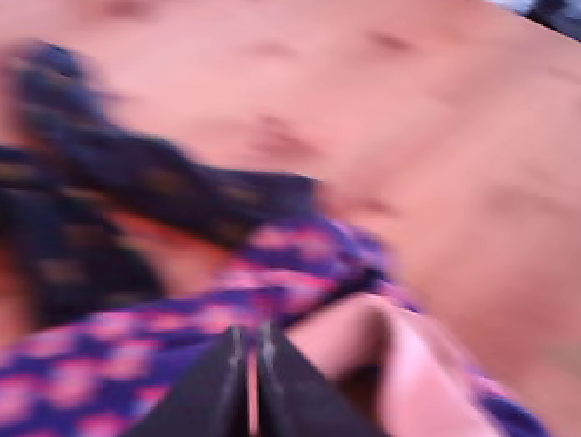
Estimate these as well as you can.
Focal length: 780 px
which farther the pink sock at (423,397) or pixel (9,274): Pixel (9,274)
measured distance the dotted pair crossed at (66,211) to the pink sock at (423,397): 9.1 inches
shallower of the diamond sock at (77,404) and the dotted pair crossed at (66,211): The diamond sock
